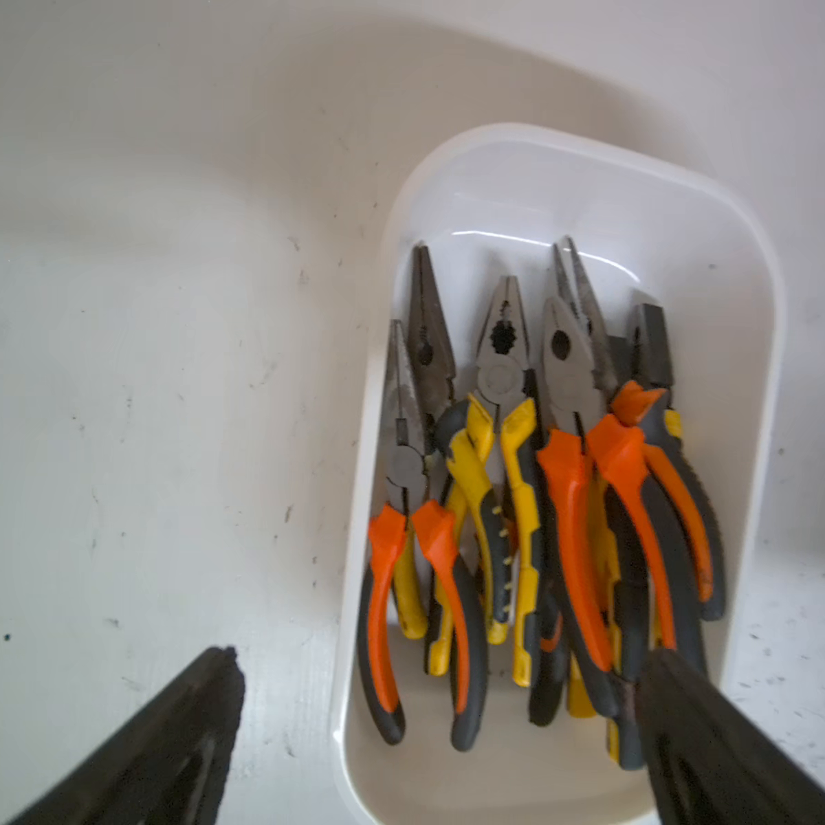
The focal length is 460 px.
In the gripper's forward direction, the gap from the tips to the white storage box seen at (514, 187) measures 14.9 centimeters.
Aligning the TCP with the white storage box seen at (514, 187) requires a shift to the right.
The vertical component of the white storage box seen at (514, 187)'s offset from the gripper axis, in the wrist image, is 7.9 centimeters up.
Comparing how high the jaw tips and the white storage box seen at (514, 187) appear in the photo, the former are lower.
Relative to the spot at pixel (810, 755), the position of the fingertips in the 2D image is higher.
